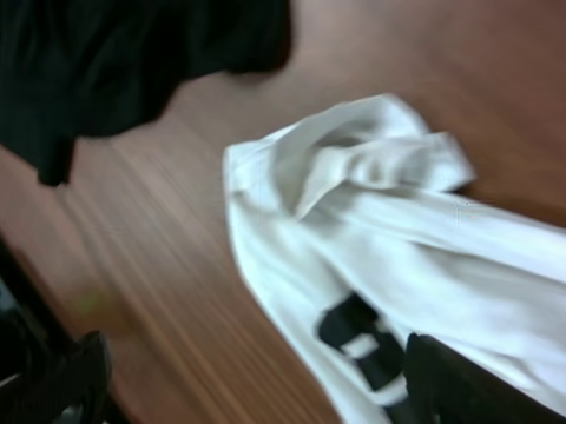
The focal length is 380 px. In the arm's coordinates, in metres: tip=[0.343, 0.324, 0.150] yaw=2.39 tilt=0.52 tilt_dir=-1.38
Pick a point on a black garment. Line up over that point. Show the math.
Black garment: pixel (71, 66)
Where the gripper would land: (367, 245)
Offset right in the picture ≈ -0.264 m
Offset up in the picture ≈ 0.128 m
Picture right, in the arm's axes = (cos(yaw), sin(yaw)) = (cos(2.39), sin(2.39)) = (-0.731, 0.683)
Picture up, in the arm's axes = (-sin(yaw), cos(yaw)) = (-0.683, -0.731)
Move = offset right × picture right + offset up × picture up = -0.264 × (-0.731, 0.683) + 0.128 × (-0.683, -0.731) = (0.106, -0.274) m
Target = tip + move = (0.343, 0.324) + (0.106, -0.274) = (0.449, 0.050) m
Length of the move = √(0.106² + (-0.274)²) = 0.294 m
Lined up before moving (within 0.02 m)? 0.294 ≥ 0.02, so no
